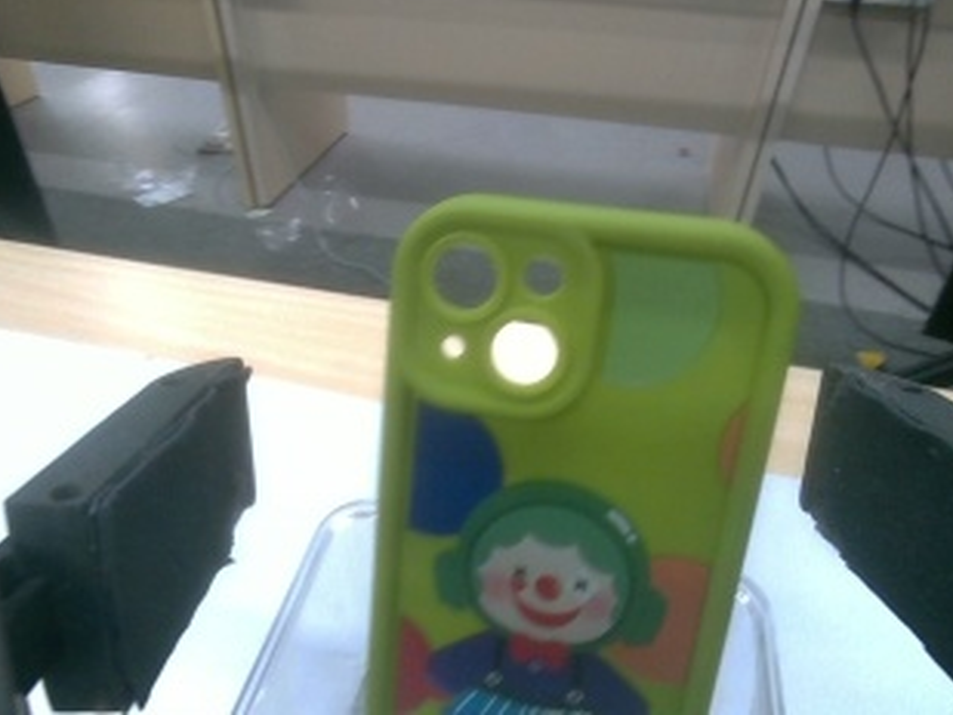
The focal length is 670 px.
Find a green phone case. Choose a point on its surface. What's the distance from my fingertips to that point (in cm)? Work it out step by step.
Where the fingertips would meet: at (518, 385), depth ≈ 11.2 cm
Green phone case: at (584, 469), depth ≈ 13.6 cm
Forward = object depth − fingertip depth = 13.6 − 11.2 = 2.4 cm
Right of the fingertips ≈ 1.5 cm
Down from the fingertips ≈ 1.9 cm
Total distance = √(forward² + right² + down²) = √(2.4² + 1.5² + 1.9²) = 3.4 cm
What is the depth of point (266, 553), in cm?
23.3
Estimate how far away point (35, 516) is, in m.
0.061
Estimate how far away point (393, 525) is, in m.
0.146
